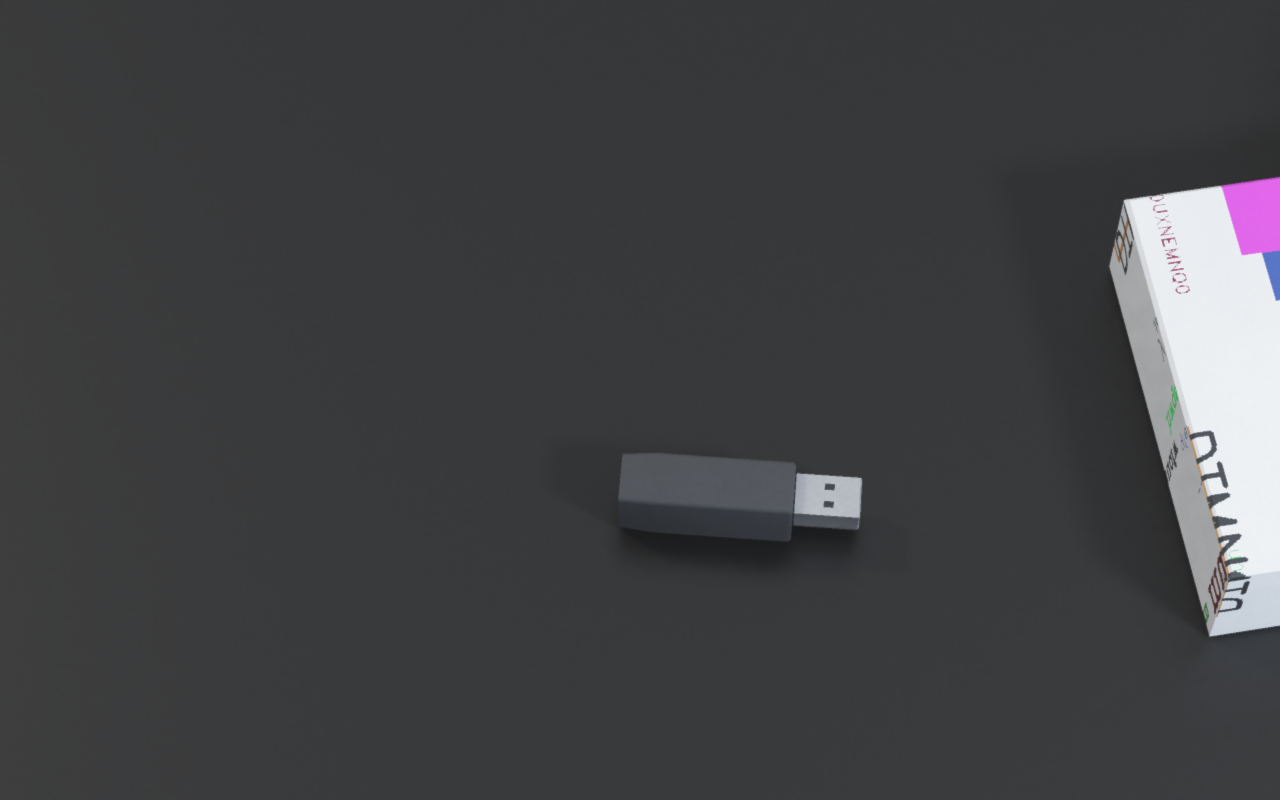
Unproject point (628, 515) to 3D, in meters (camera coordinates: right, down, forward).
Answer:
(-0.002, 0.021, 0.639)

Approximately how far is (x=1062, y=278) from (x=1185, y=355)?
4.4 centimetres

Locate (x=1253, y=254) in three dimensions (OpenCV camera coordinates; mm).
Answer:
(111, -26, 643)

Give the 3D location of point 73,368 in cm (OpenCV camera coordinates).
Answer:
(-10.5, -0.6, 66.1)

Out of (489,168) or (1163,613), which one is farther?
(489,168)

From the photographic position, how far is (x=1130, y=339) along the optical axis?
661 mm

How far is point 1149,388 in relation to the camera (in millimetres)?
652

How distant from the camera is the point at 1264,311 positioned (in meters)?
0.637

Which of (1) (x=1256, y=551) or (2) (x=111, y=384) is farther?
(2) (x=111, y=384)

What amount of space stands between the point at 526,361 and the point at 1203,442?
12.6cm

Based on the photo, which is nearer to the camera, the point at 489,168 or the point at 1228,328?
the point at 1228,328

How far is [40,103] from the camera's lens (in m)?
0.689

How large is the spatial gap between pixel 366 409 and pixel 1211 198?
160 millimetres

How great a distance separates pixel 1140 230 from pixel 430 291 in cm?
13.3

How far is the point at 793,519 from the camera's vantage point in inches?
25.10

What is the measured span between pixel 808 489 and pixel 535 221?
0.081 meters

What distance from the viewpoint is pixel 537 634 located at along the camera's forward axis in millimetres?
635

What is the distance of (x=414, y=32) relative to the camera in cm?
69.7

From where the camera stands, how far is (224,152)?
684 mm

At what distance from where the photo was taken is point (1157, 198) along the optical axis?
0.649 m

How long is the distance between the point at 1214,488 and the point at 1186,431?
1.3 cm
